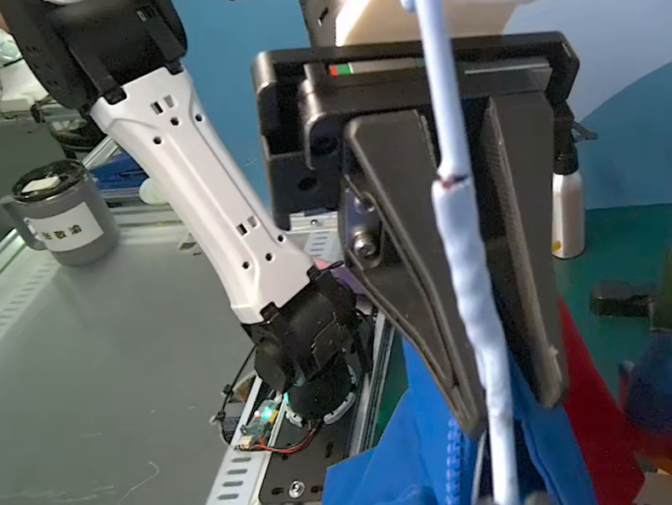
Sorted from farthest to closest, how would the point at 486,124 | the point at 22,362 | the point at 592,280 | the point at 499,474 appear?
1. the point at 22,362
2. the point at 592,280
3. the point at 486,124
4. the point at 499,474

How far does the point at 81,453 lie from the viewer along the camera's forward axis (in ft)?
2.250

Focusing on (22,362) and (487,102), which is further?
(22,362)

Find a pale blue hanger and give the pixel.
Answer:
[463,257]

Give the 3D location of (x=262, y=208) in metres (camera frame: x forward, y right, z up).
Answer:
(0.510, -0.053, 0.036)

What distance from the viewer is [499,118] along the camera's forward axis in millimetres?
149

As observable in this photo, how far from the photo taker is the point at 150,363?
0.758 m

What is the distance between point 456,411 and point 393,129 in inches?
2.84

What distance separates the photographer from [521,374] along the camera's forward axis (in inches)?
5.24

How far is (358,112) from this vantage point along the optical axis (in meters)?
0.162

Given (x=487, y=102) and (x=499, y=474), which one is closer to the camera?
(x=499, y=474)

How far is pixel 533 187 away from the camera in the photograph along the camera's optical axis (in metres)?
0.143

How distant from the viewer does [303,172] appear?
0.604ft

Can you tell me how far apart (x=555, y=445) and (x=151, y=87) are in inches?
15.98

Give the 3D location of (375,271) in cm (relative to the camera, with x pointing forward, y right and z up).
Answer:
(17.2, 1.3, -0.5)

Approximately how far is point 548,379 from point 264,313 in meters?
0.394

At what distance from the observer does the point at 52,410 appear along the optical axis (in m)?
0.746

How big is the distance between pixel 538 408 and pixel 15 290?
3.066ft
